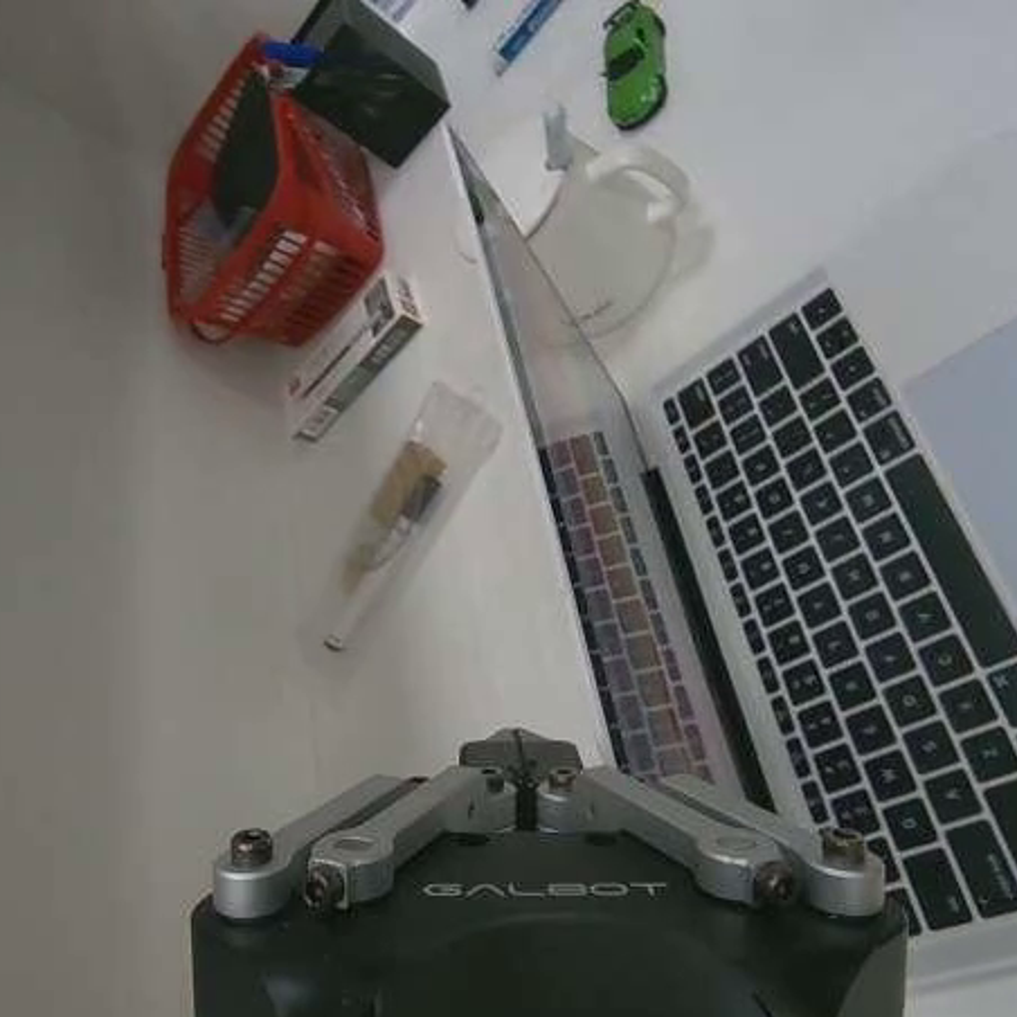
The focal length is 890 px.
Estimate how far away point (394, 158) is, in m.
0.753
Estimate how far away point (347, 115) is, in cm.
71.4
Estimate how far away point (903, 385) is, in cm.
37.9
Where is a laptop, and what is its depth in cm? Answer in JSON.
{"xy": [876, 550], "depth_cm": 37.0}
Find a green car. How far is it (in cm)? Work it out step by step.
Location: (635, 57)
Opposite edges: (606, 66), (665, 63)
Size in pixels = √((665 - 606)² + (66 - 63)²) = 59 px
Physical size ≈ 3.7 cm
Depth = focal length × physical size / size in pixels = 890 × 3.7 / 59 = 55.8 cm
